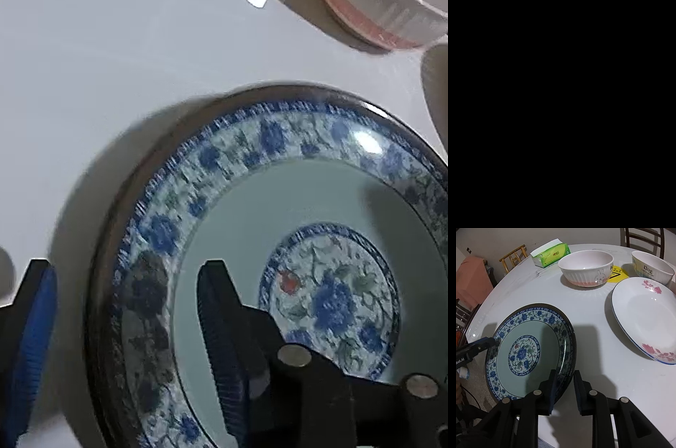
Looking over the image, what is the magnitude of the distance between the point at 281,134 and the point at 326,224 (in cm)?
4.4

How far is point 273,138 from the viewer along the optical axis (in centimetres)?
18.6

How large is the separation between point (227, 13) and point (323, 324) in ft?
0.568

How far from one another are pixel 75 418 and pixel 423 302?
0.162m

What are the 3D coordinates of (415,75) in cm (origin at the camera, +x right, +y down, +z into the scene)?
(14.1, -9.8, 28.4)

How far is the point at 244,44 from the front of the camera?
0.745 ft

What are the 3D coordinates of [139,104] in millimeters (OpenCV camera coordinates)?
(-37, -53, 188)

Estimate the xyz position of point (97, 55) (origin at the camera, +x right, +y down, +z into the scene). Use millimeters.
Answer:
(-58, -79, 189)

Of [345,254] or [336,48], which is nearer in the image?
[345,254]

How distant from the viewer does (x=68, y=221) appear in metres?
0.159

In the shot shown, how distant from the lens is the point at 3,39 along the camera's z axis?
17.3cm

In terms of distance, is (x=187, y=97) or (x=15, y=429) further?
(x=187, y=97)

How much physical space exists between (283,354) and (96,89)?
146 mm

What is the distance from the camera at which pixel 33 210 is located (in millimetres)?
155

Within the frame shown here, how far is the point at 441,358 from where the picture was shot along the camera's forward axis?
19.2 centimetres

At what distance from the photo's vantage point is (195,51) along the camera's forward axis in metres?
0.212

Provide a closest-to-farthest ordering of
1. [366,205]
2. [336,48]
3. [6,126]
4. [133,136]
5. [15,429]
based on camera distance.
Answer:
[15,429] < [6,126] < [133,136] < [366,205] < [336,48]

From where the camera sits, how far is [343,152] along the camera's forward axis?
0.203m

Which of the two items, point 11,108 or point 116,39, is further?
point 116,39

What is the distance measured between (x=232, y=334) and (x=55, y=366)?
3.17 inches

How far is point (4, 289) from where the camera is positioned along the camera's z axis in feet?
0.463

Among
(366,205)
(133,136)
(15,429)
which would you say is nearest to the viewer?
(15,429)
